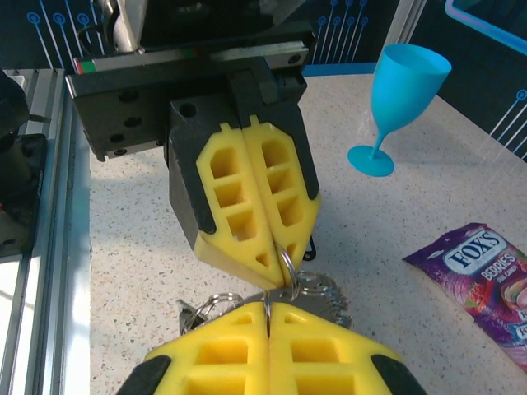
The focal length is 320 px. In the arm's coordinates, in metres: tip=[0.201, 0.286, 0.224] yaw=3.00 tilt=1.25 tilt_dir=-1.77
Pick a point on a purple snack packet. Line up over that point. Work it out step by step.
Purple snack packet: at (476, 267)
Spot straight below the gripper: below the picture
Error right in the picture ≈ 0.261 m
Error up in the picture ≈ 0.158 m
Picture right, in the arm's axes = (cos(yaw), sin(yaw)) = (cos(3.00), sin(3.00)) = (-0.990, 0.141)
Picture up, in the arm's axes = (-sin(yaw), cos(yaw)) = (-0.141, -0.990)
Move = error right × picture right + error up × picture up = 0.261 × (-0.990, 0.141) + 0.158 × (-0.141, -0.990) = (-0.281, -0.120) m
New position = tip + move = (0.201, 0.286) + (-0.281, -0.120) = (-0.080, 0.166) m
Length of the move = √((-0.281)² + (-0.120)²) = 0.306 m
Already lined up (within 0.02 m)? 0.306 ≥ 0.02, so no
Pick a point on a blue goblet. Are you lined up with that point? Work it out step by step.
Blue goblet: at (410, 73)
Spot straight below the gripper: below the picture
Error right in the picture ≈ 0.173 m
Error up in the picture ≈ 0.321 m
Picture right, in the arm's axes = (cos(yaw), sin(yaw)) = (cos(3.00), sin(3.00)) = (-0.990, 0.141)
Picture up, in the arm's axes = (-sin(yaw), cos(yaw)) = (-0.141, -0.990)
Move = error right × picture right + error up × picture up = 0.173 × (-0.990, 0.141) + 0.321 × (-0.141, -0.990) = (-0.217, -0.293) m
New position = tip + move = (0.201, 0.286) + (-0.217, -0.293) = (-0.016, -0.007) m
Length of the move = √((-0.217)² + (-0.293)²) = 0.365 m
Lined up (within 0.02 m)? 0.365 ≥ 0.02, so no
